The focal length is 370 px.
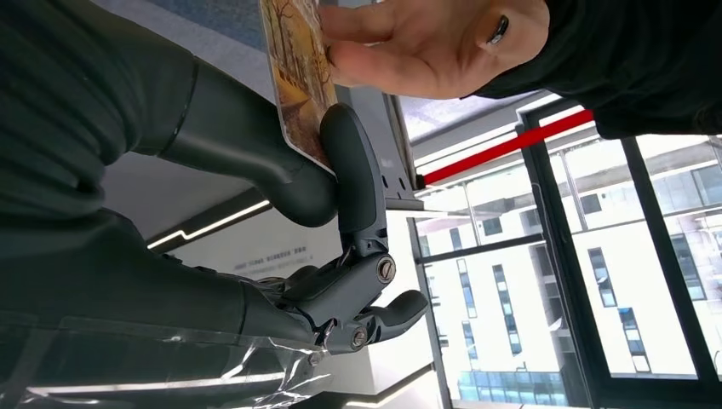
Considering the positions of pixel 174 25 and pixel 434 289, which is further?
pixel 434 289

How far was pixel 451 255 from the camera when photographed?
166.93 inches

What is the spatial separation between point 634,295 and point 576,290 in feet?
1.365

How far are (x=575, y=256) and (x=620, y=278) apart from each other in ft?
1.196

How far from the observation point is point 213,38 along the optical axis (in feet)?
6.131

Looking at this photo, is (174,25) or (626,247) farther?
(626,247)

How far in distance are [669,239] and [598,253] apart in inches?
19.82

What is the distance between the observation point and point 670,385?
276.0 cm

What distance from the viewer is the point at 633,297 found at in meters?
3.001

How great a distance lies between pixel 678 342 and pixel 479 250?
5.817 ft

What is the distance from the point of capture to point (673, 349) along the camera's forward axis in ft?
9.193

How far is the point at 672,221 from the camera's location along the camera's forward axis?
2.933 metres

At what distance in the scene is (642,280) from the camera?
9.776ft

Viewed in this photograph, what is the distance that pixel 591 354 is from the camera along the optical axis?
3.076 metres

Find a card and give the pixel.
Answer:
[299,81]

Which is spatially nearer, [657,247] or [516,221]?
[657,247]

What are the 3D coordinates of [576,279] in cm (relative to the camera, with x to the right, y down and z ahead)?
(191.2, 62.2, 320.9)

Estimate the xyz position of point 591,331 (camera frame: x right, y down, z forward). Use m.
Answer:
(1.973, 1.045, 3.096)
